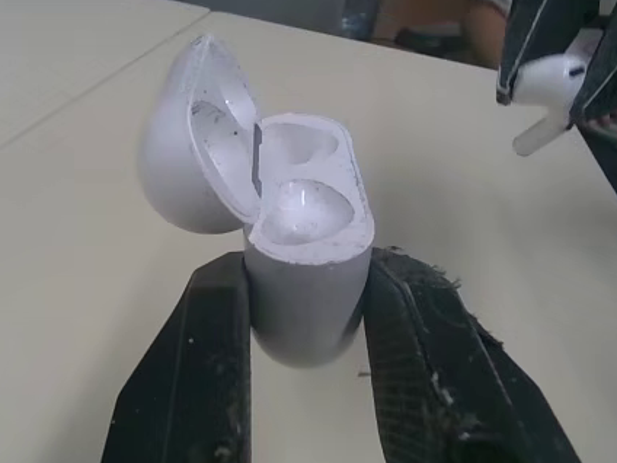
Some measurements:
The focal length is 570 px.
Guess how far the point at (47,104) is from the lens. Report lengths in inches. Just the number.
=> 15.9
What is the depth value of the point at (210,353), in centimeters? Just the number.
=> 6.8
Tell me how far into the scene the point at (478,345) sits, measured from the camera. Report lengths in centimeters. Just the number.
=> 7.0
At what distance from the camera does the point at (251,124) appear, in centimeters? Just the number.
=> 9.9
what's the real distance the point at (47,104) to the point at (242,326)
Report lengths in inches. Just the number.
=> 15.5
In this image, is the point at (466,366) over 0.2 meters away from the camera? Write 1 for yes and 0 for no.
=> 0
